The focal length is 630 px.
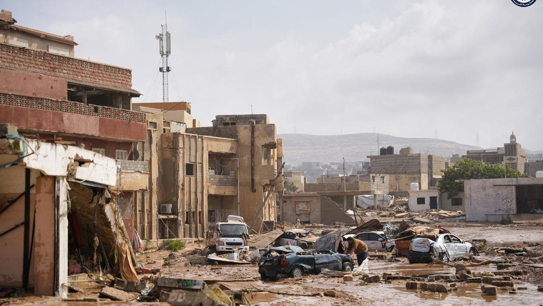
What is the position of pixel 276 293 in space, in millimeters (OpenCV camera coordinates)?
(133, 3938, 17688)

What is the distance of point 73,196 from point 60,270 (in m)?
2.70

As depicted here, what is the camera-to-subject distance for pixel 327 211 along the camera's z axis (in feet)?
196

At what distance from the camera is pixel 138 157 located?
3666 centimetres

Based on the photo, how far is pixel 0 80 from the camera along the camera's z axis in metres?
29.2

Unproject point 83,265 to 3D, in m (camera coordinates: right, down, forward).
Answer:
(-5.24, 3.14, 17.61)

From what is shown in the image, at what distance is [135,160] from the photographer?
36188mm

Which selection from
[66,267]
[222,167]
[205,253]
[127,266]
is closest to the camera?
[66,267]

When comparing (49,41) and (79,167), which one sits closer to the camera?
(79,167)

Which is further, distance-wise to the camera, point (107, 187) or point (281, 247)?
point (281, 247)

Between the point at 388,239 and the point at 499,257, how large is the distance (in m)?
6.91

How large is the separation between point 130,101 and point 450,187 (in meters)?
50.7

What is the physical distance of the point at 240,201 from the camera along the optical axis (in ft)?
154

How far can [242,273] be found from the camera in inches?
949

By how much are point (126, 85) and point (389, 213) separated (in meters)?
40.1

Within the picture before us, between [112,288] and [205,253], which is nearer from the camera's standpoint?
[112,288]

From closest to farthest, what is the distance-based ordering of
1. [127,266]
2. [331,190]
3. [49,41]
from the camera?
1. [127,266]
2. [49,41]
3. [331,190]

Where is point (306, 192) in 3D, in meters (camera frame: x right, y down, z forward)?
(3.43, 3.94, 62.56)

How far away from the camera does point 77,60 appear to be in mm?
33156

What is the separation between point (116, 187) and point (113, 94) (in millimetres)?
17699

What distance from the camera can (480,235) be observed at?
43750 mm

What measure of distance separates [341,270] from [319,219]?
36792mm

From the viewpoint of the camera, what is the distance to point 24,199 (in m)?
15.2
